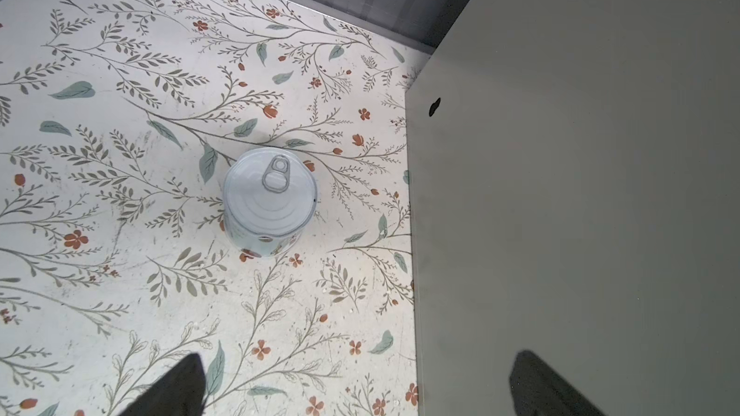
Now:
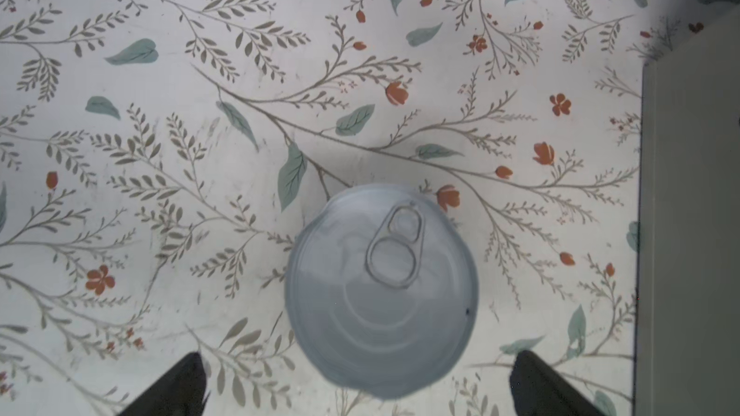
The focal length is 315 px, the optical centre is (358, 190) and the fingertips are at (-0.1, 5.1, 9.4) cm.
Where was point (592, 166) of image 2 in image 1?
[383, 145]
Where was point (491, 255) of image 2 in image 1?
[335, 194]
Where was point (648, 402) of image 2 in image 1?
[420, 253]
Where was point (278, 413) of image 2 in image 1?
[220, 295]
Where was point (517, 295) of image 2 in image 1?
[350, 213]
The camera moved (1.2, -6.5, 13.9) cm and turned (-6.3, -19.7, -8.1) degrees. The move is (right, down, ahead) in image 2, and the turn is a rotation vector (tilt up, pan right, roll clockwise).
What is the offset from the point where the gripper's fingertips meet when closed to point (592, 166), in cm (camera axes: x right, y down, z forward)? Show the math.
In image 1: (383, 145)
Lens distortion: small
Corrected for the turn = (383, 145) rotated by (6.3, 19.7, 8.1) degrees = (511, 115)
Disparity in x = 511 - 592 = -81 px
Pixels from centre = 511 - 358 = 153 px
Depth = (focal length * move right - pixels from centre * move ahead) / disparity = (315 * 1.2 - 153 * 13.9) / (-81) = (378 - 2126.7) / (-81) = -1748.7 / (-81) = 21.6 cm
Right of the camera ≈ 16.2 cm
Down from the camera ≈ -1.6 cm
From the fingertips = (right, down, depth) - fingertips = (16.2, -1.6, 21.6) - (-0.1, 5.1, 9.4) = (16.3, -6.7, 12.2) cm
Would the fingertips close on that exact spot? no
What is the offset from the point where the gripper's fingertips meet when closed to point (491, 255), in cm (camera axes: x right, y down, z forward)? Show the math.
In image 1: (335, 194)
Lens distortion: small
Corrected for the turn = (335, 194) rotated by (6.3, 19.7, 8.1) degrees = (448, 163)
Disparity in y = 163 - 255 = -92 px
Pixels from centre = 163 - 190 = -27 px
Depth = (focal length * move down - pixels from centre * move ahead) / disparity = (315 * (-6.5) - (-27) * 13.9) / (-92) = (-2047.5 - (-375.3)) / (-92) = -1672.2 / (-92) = 18.2 cm
Right of the camera ≈ 7.8 cm
Down from the camera ≈ 3.6 cm
From the fingertips = (right, down, depth) - fingertips = (7.8, 3.6, 18.2) - (-0.1, 5.1, 9.4) = (7.9, -1.5, 8.8) cm
Would the fingertips close on that exact spot? no
